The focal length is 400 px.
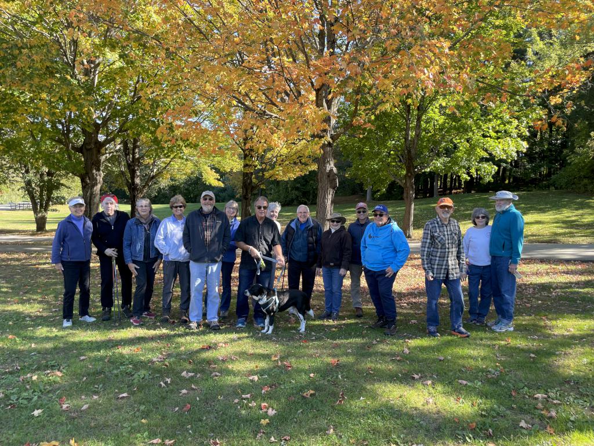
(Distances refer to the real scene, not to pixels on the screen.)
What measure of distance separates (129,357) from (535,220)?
23182mm

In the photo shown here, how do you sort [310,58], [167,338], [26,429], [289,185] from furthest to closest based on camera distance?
[289,185], [310,58], [167,338], [26,429]

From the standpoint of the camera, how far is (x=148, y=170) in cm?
2586

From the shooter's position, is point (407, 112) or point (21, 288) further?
point (407, 112)

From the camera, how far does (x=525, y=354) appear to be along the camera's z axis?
4988 mm

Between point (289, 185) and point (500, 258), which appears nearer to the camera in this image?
point (500, 258)

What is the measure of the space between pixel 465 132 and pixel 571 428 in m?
14.1

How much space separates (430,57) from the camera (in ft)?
20.0

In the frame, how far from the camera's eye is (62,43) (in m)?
12.2

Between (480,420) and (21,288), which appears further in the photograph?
(21,288)

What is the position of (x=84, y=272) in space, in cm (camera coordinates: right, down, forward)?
(-340, 79, 641)

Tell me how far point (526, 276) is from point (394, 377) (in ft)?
25.0

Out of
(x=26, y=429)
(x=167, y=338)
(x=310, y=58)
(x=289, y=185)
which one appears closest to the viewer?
(x=26, y=429)

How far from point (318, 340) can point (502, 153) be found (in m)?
13.2

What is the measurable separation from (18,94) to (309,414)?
13108mm

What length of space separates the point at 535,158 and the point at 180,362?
43.7 m

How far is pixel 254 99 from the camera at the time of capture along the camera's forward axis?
1005 cm

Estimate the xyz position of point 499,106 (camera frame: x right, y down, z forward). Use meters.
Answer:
(6.96, -4.01, 13.80)

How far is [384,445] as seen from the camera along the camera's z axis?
321 cm

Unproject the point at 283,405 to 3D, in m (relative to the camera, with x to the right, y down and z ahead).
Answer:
(-0.13, 1.74, 3.82)

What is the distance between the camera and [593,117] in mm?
28234

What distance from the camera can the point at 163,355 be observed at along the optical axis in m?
5.04

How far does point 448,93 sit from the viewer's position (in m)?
9.27
